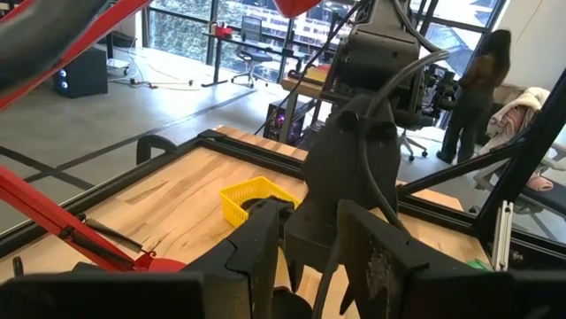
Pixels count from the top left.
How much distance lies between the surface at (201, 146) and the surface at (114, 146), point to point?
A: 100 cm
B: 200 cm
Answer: B
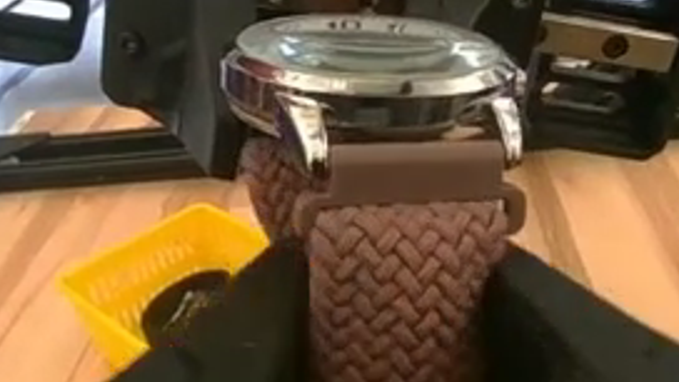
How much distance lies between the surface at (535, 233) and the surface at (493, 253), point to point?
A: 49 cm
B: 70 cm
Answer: A
